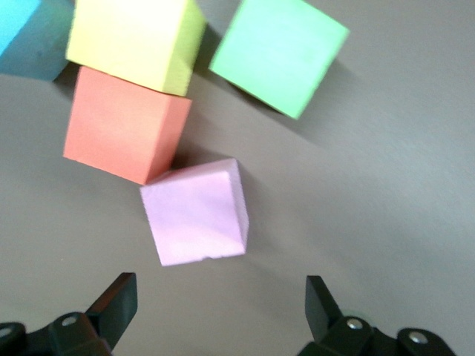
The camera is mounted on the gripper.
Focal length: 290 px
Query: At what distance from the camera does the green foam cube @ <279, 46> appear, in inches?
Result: 6.6
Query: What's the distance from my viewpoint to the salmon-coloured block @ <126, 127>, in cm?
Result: 18.6
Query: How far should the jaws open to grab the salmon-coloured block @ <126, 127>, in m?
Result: 0.077
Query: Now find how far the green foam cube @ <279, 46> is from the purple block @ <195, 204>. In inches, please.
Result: 4.4
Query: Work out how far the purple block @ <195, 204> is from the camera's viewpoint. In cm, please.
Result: 19.4
